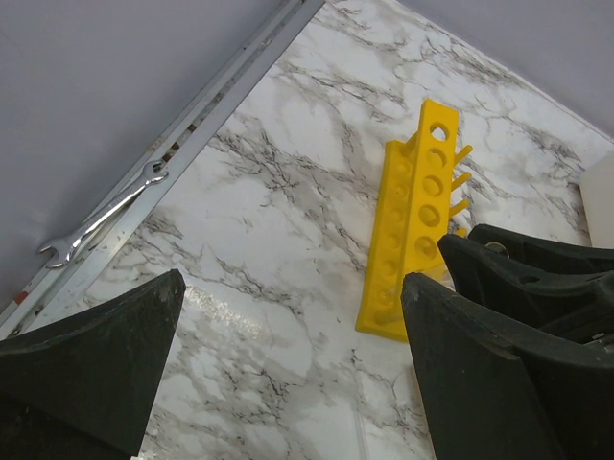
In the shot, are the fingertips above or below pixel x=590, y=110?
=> below
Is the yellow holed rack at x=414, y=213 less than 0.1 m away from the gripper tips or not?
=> no
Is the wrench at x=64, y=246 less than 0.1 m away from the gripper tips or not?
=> no
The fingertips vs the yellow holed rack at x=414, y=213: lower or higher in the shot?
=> lower
